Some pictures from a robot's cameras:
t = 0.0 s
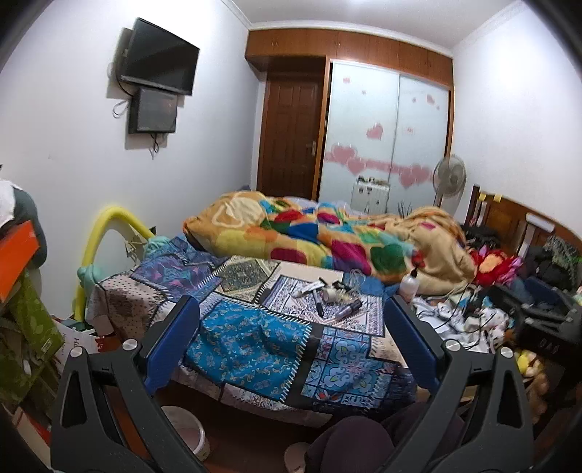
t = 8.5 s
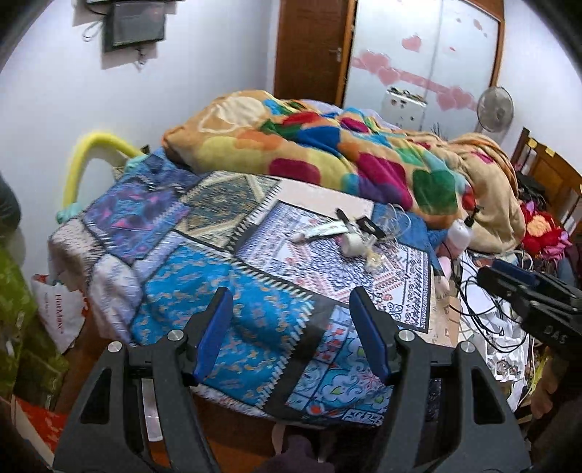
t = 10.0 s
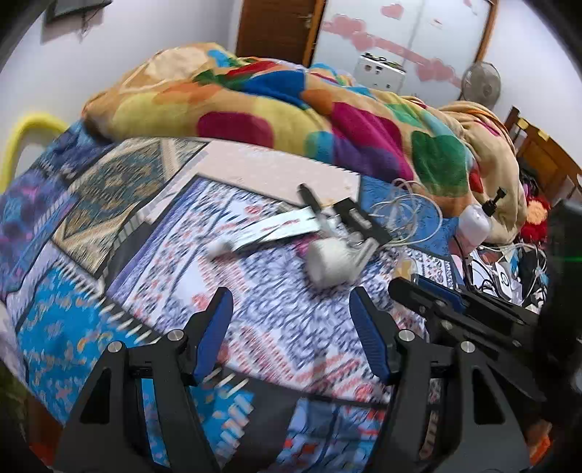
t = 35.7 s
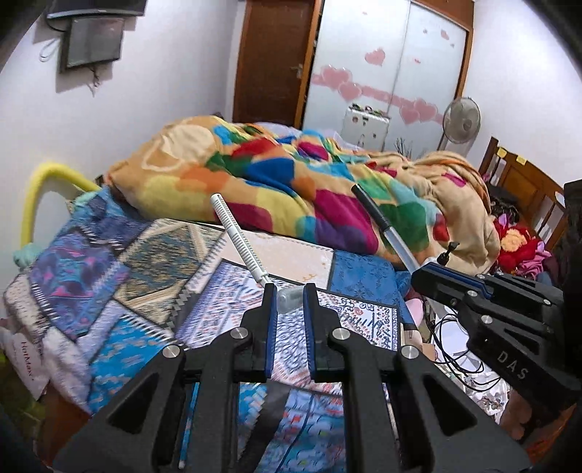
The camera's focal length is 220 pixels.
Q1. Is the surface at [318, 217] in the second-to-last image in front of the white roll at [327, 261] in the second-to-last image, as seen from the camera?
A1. No.

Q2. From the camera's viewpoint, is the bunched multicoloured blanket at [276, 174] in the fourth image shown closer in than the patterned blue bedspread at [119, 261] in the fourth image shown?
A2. No.

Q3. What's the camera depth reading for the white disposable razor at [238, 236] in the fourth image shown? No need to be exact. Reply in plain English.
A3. Relative to the camera, the white disposable razor at [238, 236] in the fourth image shown sits at a depth of 155 mm.

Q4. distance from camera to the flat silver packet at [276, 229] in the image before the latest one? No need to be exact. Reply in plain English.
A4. The camera is separated from the flat silver packet at [276, 229] in the image before the latest one by 199 mm.

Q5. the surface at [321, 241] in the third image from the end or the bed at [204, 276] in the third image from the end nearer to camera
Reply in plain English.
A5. Comparing the surface at [321, 241] in the third image from the end with the bed at [204, 276] in the third image from the end, the nearer to the camera is the bed at [204, 276] in the third image from the end.

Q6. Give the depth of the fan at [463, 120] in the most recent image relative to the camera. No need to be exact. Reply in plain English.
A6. Relative to the camera, the fan at [463, 120] in the most recent image sits at a depth of 1185 mm.

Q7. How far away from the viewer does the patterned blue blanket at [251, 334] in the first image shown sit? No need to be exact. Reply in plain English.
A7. In camera coordinates, the patterned blue blanket at [251, 334] in the first image shown has a depth of 476 mm.

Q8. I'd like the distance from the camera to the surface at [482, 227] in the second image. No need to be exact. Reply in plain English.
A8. The surface at [482, 227] in the second image appears at a camera distance of 512 mm.

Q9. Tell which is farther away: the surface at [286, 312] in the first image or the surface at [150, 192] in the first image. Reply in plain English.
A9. In terms of distance to the camera, between the surface at [286, 312] in the first image and the surface at [150, 192] in the first image the larger belongs to the surface at [150, 192] in the first image.

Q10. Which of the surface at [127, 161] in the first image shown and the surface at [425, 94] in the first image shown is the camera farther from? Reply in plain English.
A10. Out of the surface at [127, 161] in the first image shown and the surface at [425, 94] in the first image shown, the one further from the camera is the surface at [425, 94] in the first image shown.

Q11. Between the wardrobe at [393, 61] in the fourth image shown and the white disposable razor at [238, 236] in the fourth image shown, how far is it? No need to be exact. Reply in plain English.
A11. The real-world distance between the white disposable razor at [238, 236] in the fourth image shown and the wardrobe at [393, 61] in the fourth image shown is approximately 2251 mm.

